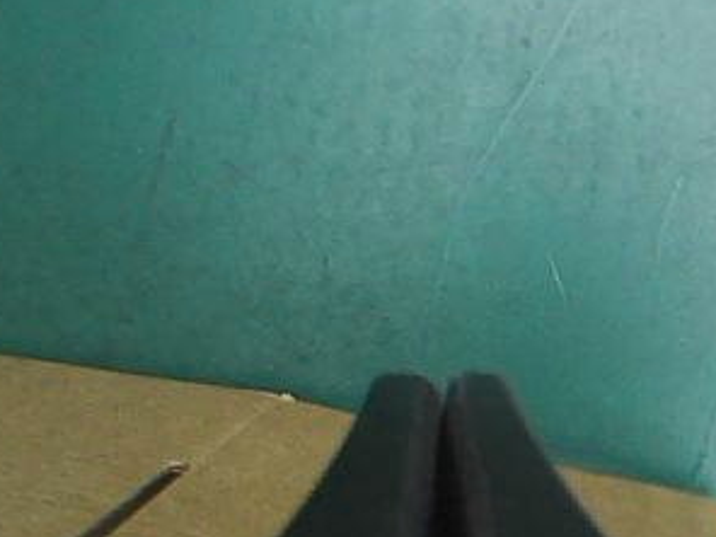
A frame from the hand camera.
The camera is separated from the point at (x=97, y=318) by 30.0 centimeters.
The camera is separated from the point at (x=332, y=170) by 29.0 centimeters.
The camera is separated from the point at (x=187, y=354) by 29.7 centimeters.
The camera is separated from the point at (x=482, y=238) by 28.3 centimeters.
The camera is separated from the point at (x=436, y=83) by 28.4 centimeters.
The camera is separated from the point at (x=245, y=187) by 29.4 centimeters.
